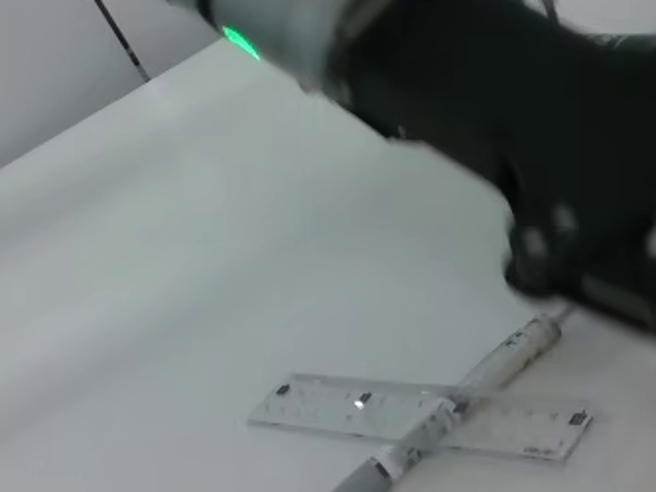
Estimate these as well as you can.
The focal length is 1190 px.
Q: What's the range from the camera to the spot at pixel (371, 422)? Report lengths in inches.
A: 17.6in
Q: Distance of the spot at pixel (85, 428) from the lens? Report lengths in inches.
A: 21.0in
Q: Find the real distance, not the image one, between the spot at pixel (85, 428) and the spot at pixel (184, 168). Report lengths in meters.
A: 0.224m
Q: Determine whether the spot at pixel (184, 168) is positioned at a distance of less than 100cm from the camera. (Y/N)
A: Y
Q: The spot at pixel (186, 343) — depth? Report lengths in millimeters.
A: 552mm
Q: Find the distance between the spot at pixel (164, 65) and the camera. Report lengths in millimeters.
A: 907mm
